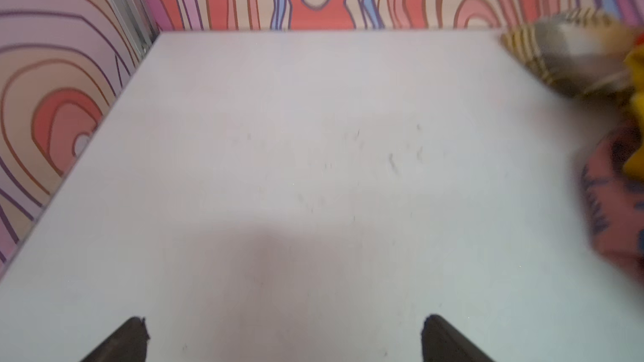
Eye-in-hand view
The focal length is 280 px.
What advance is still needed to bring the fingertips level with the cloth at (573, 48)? 24.9 centimeters
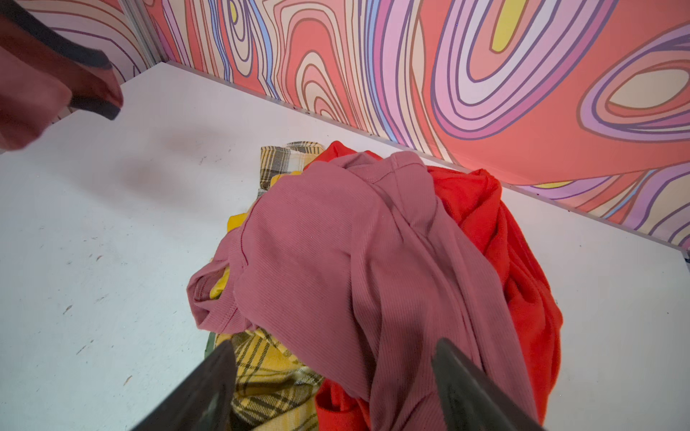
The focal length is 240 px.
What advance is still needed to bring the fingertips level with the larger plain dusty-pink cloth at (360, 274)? 7.1 centimeters
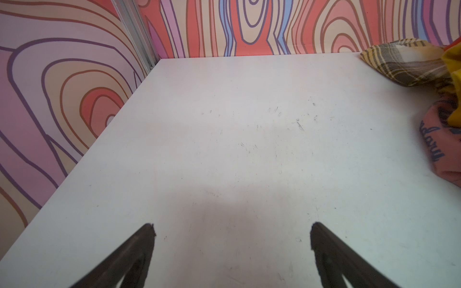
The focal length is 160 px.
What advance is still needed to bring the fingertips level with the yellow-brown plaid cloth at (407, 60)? 23.4 centimeters
